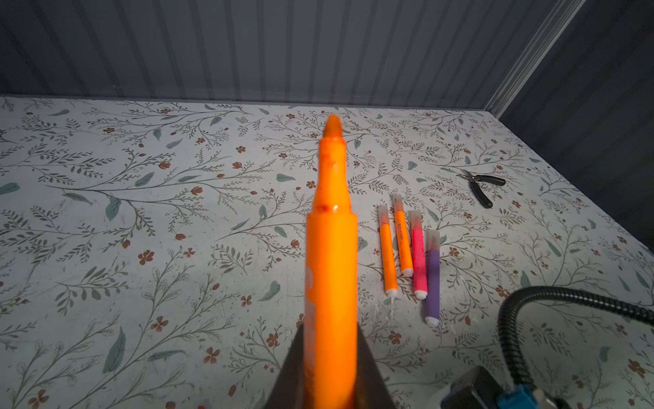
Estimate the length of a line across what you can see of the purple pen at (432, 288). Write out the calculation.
Physical span ≈ 13.2 cm
Opposite edges: (432, 229), (432, 327)
Apparent span = 327 − 229 = 98 px
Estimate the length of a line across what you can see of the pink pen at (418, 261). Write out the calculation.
Physical span ≈ 13.2 cm
Opposite edges: (415, 210), (421, 299)
Apparent span = √((421 − 415)² + (299 − 210)²) = 89 px
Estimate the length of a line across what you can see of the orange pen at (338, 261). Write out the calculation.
Physical span ≈ 1.4 cm
Opposite edges: (306, 261), (356, 262)
Apparent span = √((356 − 306)² + (262 − 261)²) = 50 px
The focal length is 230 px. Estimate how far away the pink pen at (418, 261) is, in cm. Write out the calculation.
Distance = focal length × physical span ÷ apparent span = 230 × 13.2 ÷ 89 = 34.1 cm
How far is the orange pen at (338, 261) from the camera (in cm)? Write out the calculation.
Distance = focal length × physical span ÷ apparent span = 230 × 1.4 ÷ 50 = 6.4 cm
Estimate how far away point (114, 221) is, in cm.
28.9
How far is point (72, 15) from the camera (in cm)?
37.6
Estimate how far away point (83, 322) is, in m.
0.222
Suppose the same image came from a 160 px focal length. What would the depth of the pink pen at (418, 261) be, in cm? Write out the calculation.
Distance = focal length × physical span ÷ apparent span = 160 × 13.2 ÷ 89 = 23.7 cm
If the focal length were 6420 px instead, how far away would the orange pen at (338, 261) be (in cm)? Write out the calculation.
Distance = focal length × physical span ÷ apparent span = 6420 × 1.4 ÷ 50 = 179.8 cm
